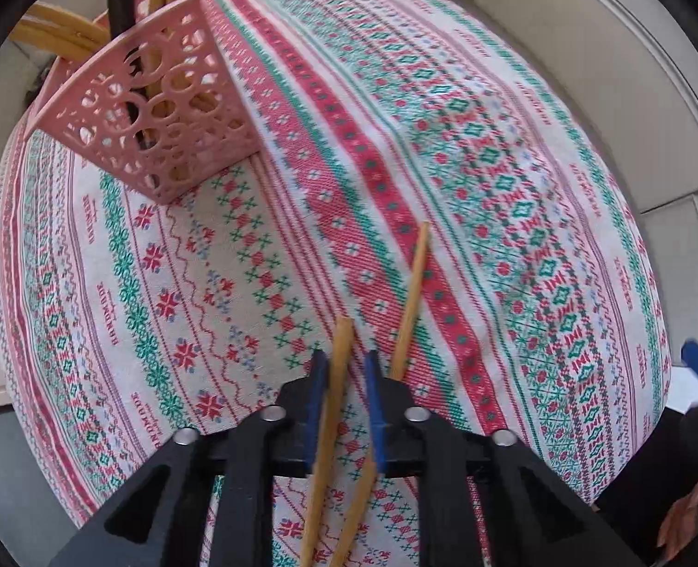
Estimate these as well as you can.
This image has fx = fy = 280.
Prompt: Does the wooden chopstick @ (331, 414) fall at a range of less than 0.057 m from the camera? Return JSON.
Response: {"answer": false}

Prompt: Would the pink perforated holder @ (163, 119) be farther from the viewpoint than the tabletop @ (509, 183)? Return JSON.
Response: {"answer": false}

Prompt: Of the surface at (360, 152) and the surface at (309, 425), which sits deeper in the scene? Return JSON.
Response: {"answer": "surface at (360, 152)"}

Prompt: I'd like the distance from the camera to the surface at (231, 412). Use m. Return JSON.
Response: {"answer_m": 0.121}

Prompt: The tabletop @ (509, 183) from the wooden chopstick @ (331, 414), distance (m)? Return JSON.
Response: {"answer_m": 0.152}

